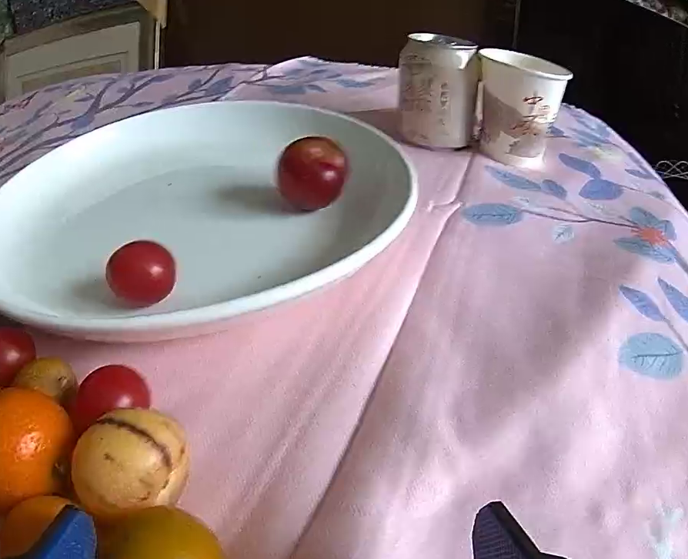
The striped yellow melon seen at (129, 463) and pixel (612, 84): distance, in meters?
1.137 m

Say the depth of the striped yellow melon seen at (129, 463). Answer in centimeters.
11.3 cm

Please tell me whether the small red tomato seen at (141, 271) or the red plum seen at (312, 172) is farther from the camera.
the red plum

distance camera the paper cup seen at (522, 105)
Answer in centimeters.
32.5 cm

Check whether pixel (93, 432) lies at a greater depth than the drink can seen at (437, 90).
nope

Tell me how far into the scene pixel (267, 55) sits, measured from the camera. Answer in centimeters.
111.6 cm

